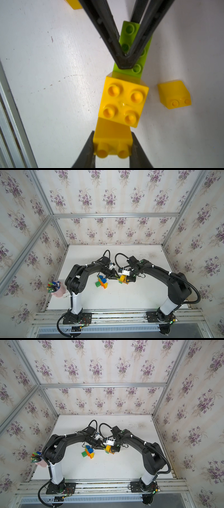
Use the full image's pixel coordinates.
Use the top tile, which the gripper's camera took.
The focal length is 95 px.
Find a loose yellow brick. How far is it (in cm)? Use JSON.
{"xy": [174, 96], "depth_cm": 13.4}
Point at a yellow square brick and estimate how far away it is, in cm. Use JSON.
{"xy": [123, 101], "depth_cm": 7.3}
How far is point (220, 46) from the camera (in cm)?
14.6
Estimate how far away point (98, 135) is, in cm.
7.5
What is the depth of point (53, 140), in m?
0.195
